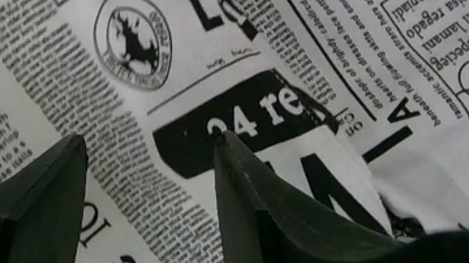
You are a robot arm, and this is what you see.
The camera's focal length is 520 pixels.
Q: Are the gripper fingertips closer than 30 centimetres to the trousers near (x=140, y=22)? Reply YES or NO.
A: YES
